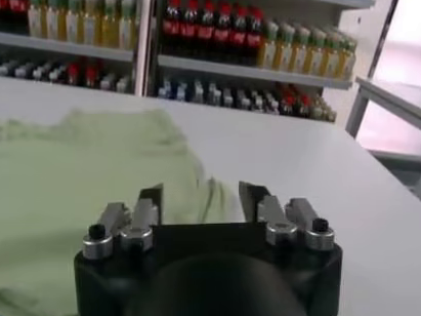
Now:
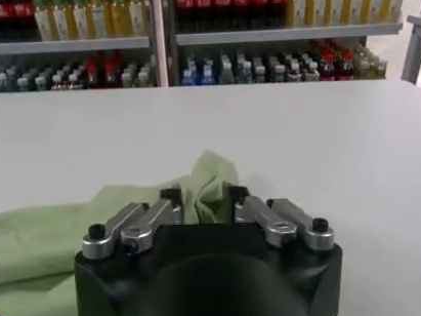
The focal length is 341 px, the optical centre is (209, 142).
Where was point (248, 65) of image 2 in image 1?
[218, 94]
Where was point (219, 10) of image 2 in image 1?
[200, 41]
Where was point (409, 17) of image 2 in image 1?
[357, 78]
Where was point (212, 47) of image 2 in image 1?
[188, 72]
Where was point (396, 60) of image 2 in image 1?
[344, 112]
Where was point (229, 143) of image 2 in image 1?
[199, 146]
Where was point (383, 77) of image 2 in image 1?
[333, 124]
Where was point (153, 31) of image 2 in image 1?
[137, 48]
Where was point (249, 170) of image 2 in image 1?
[211, 167]
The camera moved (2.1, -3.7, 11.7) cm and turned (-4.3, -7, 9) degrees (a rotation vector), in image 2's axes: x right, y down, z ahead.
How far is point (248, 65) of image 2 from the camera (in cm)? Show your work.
Same point in image 1: (218, 94)
Lens distortion: small
Corrected for the turn = (218, 94) rotated by (4.3, 7, -9) degrees = (250, 63)
Shift in x = 250 - 248 = 2 px, too small to triangulate
Depth: about 137.3 cm
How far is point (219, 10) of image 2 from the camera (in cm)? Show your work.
Same point in image 1: (200, 41)
Lens distortion: small
Corrected for the turn = (200, 41) rotated by (4.3, 7, -9) degrees = (224, 12)
Shift in x = 224 - 219 = 5 px, too small to triangulate
Depth: about 130.4 cm
